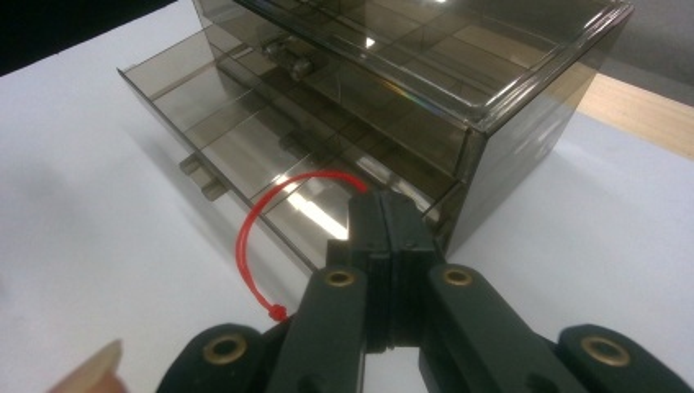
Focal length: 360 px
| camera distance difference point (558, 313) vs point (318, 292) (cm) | 12.5 |
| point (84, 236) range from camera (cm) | 23.7 |
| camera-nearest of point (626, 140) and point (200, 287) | point (200, 287) |
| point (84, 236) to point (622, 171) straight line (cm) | 37.0 |
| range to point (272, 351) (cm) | 6.1 |
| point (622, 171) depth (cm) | 24.5 |
